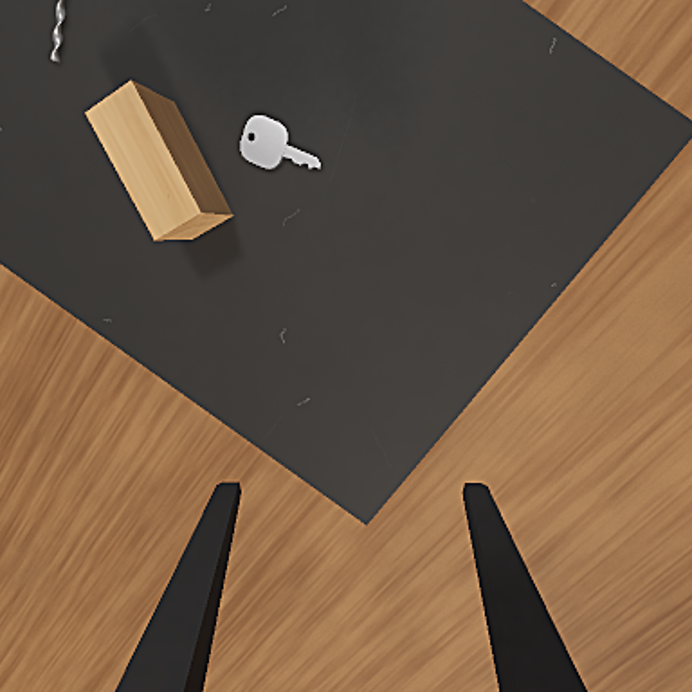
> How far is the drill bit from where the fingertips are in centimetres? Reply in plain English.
Distance is 26.8 cm.
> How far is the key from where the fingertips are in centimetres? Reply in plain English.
Distance is 17.6 cm.
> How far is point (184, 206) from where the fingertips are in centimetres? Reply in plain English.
Distance is 15.1 cm.
